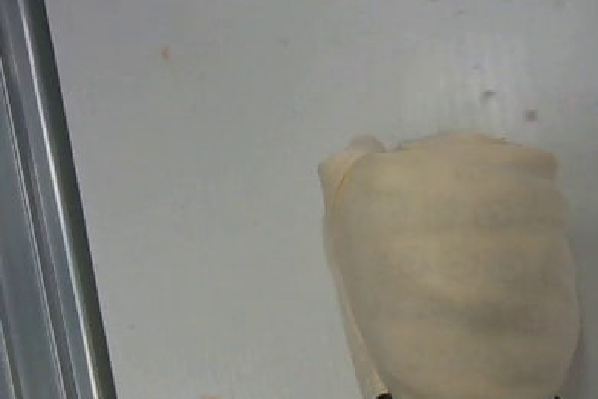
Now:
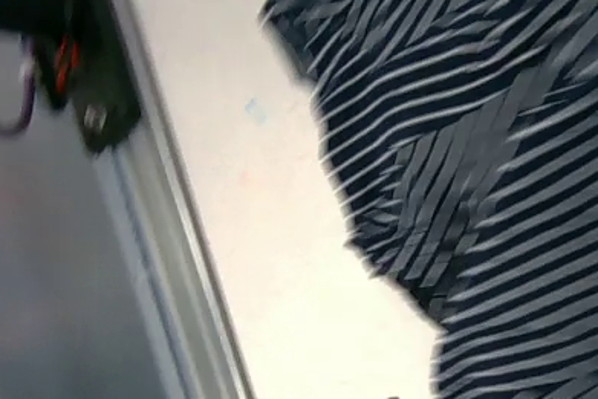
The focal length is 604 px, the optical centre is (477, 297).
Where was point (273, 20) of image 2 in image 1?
out of view
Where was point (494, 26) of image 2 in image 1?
out of view
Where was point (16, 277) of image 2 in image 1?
out of view
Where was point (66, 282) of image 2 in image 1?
out of view
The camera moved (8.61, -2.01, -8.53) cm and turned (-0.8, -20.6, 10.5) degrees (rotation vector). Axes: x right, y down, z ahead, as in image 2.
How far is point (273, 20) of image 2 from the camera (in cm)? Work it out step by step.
Match in image 1: out of view, so can't triangulate
Estimated depth ≈ 28.5 cm
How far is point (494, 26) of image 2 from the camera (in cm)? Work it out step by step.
Match in image 1: out of view, so can't triangulate
Estimated depth ≈ 21.2 cm
